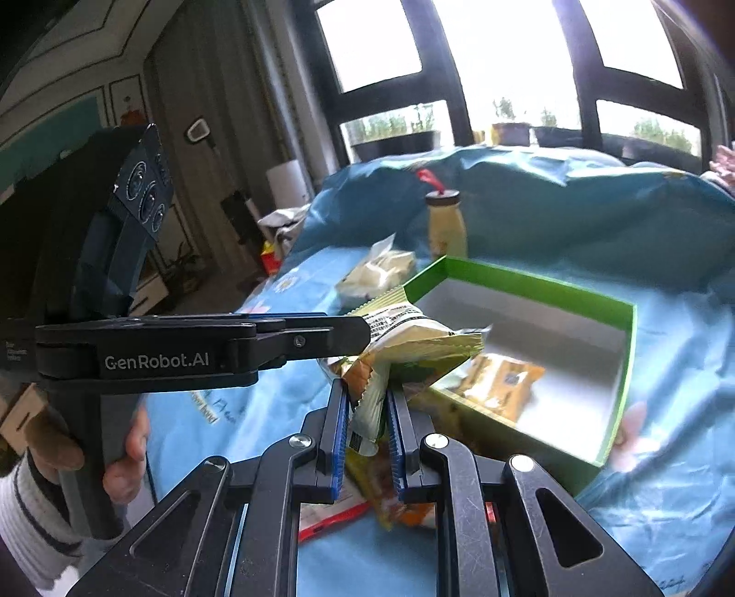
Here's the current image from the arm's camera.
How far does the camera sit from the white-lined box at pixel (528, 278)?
29.7 cm.
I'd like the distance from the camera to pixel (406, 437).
8.0 cm.
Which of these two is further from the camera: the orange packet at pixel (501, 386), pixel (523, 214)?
Pixel (523, 214).
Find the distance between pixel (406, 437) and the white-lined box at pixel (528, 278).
29.6 cm.
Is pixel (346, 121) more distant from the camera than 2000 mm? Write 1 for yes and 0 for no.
0
